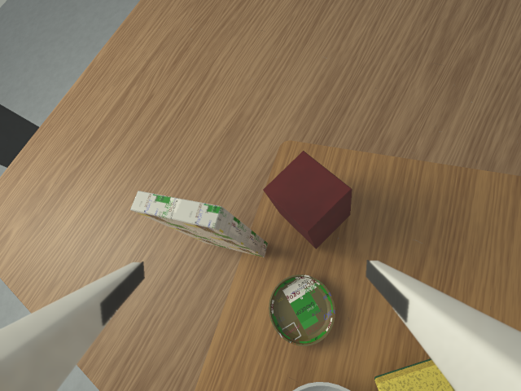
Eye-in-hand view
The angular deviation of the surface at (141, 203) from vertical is 90°.
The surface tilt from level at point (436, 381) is 0°.
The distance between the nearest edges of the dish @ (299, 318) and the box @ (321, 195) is 3.4 cm.
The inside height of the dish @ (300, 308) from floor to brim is 1.0 cm.
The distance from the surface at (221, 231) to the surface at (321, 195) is 10.7 cm.
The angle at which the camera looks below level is 64°.
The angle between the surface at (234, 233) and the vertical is 0°.
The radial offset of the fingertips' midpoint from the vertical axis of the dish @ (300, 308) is 2.2 cm.
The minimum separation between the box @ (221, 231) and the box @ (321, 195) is 3.9 cm.
